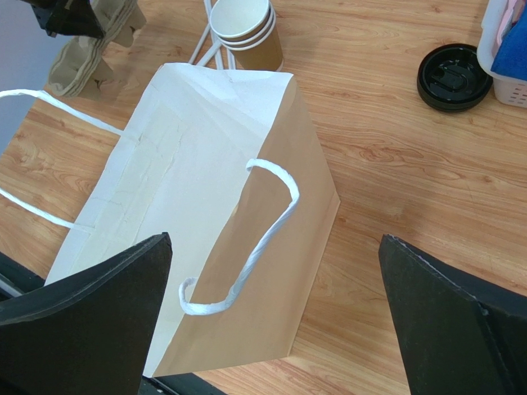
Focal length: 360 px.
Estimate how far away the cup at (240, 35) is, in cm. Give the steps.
Physical span ~ 8.6 cm
Opposite edges: (216, 35), (278, 35)
Apparent span = 278 - 216 = 62 px
Distance from the camera = focal length * physical span / apparent span = 360 * 8.6 / 62 = 49.9 cm
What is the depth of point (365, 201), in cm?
47.9
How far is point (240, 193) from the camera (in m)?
0.228
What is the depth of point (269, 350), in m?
0.370
